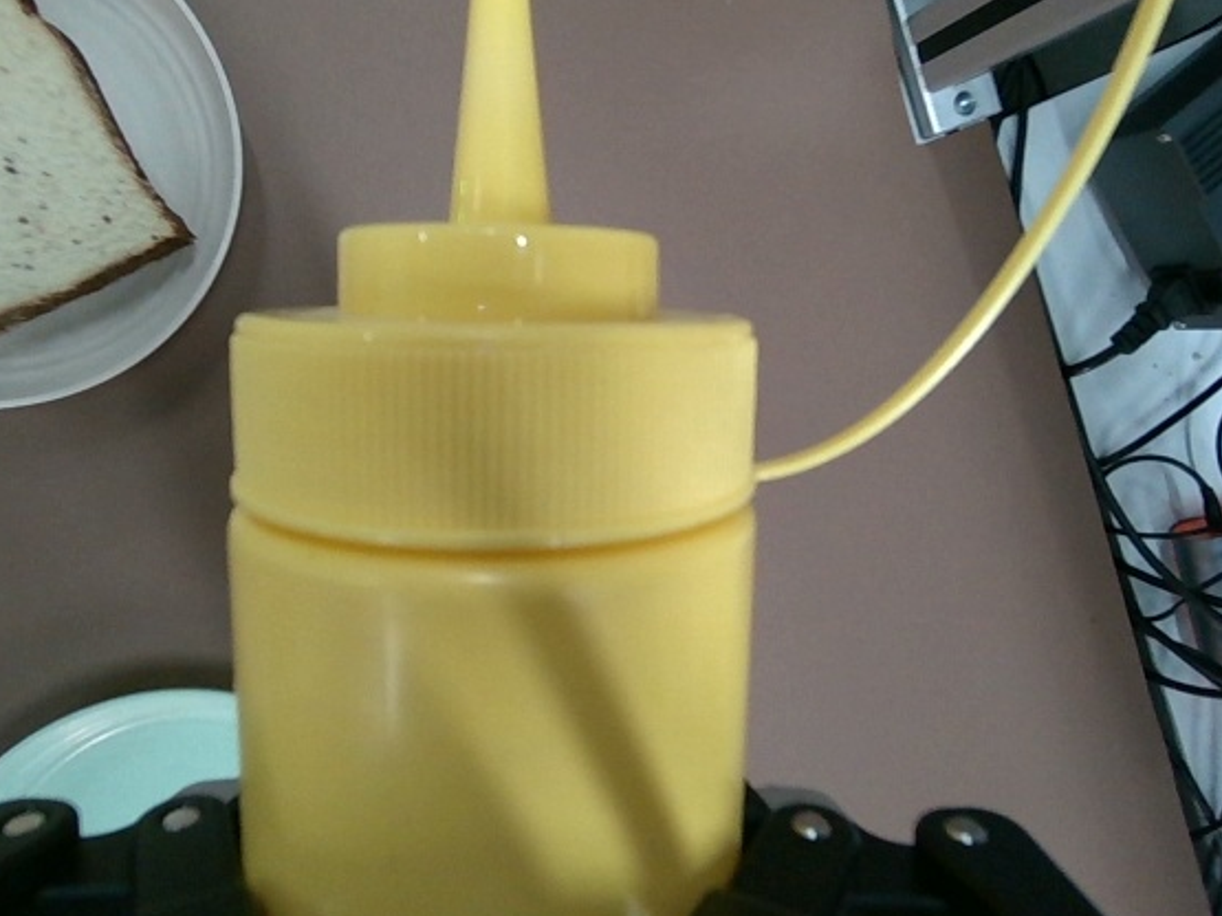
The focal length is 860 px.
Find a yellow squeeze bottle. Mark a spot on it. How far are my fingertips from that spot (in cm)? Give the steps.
Where the fingertips would meet: at (524, 732), depth ≈ 16.4 cm
Yellow squeeze bottle: at (494, 483), depth ≈ 6.9 cm
Forward = object depth − fingertip depth = 6.9 − 16.4 = -9.5 cm
Right of the fingertips ≈ 0.4 cm
Down from the fingertips ≈ -5.5 cm
Straight-line distance = √(forward² + right² + down²) = √((-9.5)² + 0.4² + (-5.5)²) = 11.0 cm
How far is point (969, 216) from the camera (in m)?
0.443
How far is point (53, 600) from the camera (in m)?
0.361
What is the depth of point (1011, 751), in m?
0.477
